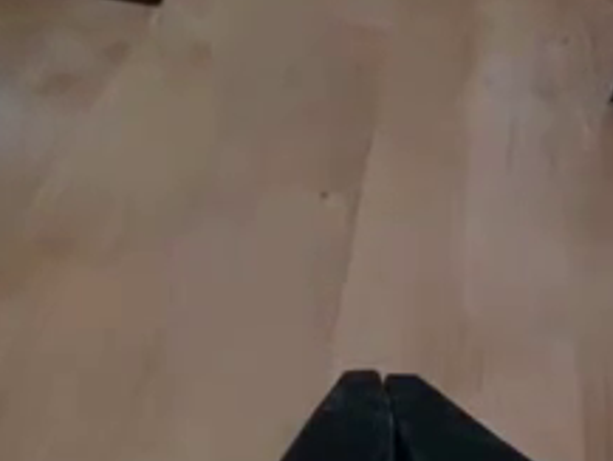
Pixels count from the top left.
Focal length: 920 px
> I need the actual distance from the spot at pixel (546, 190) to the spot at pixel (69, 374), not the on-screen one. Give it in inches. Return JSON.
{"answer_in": 8.7}
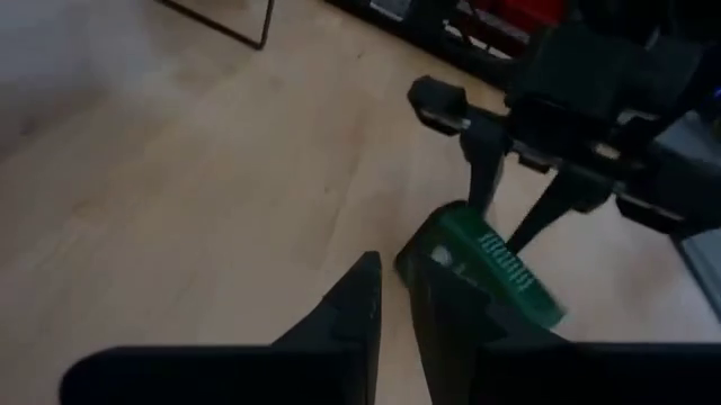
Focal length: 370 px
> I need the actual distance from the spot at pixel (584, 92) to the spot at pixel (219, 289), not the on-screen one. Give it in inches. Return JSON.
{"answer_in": 7.9}
